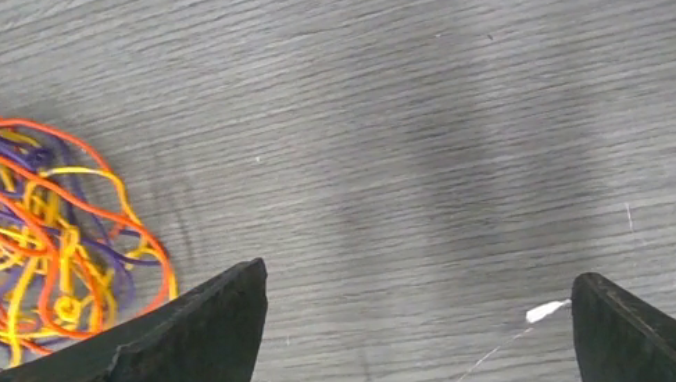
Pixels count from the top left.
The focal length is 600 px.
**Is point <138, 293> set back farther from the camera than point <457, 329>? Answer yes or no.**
Yes

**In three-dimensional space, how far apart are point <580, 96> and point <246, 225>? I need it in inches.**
4.8

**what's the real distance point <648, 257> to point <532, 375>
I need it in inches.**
2.2

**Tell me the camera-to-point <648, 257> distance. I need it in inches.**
6.9

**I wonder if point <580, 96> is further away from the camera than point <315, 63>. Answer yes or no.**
No

